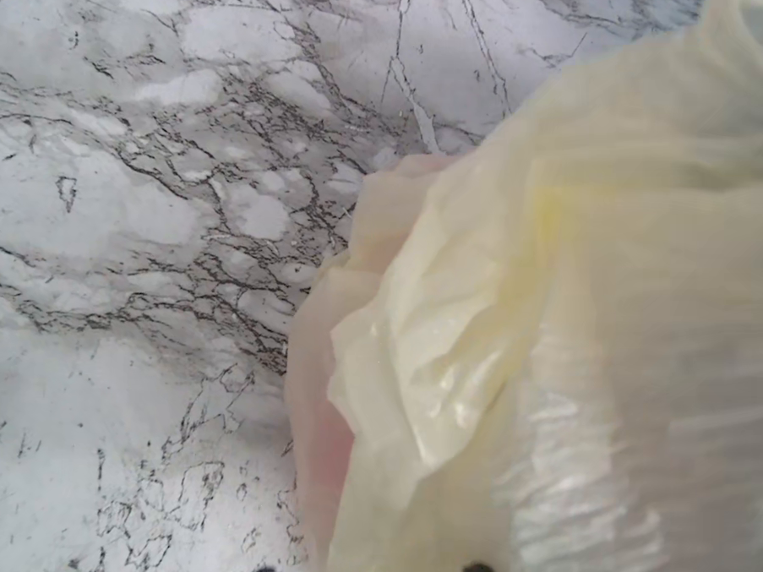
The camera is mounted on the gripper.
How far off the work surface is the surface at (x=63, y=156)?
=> Approximately 0.0 cm.
